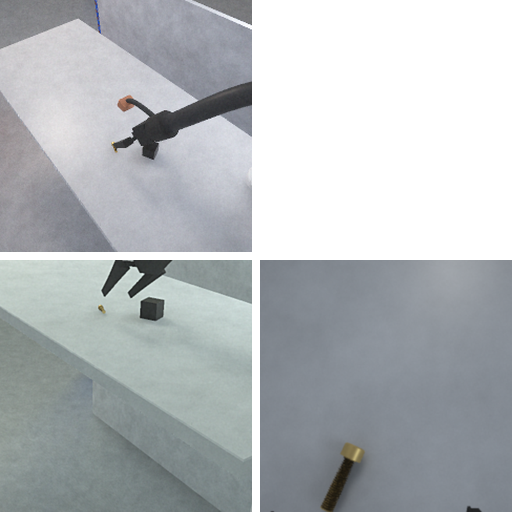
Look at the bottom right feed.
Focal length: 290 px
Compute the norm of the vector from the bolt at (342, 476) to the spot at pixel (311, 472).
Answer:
approx 24 mm
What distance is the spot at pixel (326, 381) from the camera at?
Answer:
The depth is 184 mm.
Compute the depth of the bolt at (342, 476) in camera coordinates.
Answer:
153 mm, roughly.
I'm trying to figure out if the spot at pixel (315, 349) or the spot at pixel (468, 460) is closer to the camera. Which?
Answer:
I'd say the spot at pixel (468, 460).
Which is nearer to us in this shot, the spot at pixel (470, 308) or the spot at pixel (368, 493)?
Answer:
The spot at pixel (368, 493) is closer to the camera.
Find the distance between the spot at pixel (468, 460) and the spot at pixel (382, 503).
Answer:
About 53 mm.
